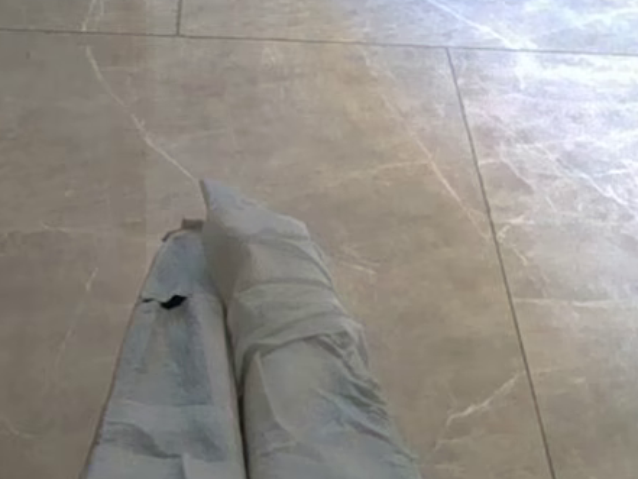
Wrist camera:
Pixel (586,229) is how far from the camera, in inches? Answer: 49 in
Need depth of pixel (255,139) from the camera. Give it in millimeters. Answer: 1287 mm
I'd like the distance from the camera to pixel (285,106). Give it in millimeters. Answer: 1349 mm
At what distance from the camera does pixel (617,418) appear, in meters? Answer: 1.02 m
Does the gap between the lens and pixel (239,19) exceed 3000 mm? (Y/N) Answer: N
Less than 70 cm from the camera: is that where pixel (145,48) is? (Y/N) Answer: N
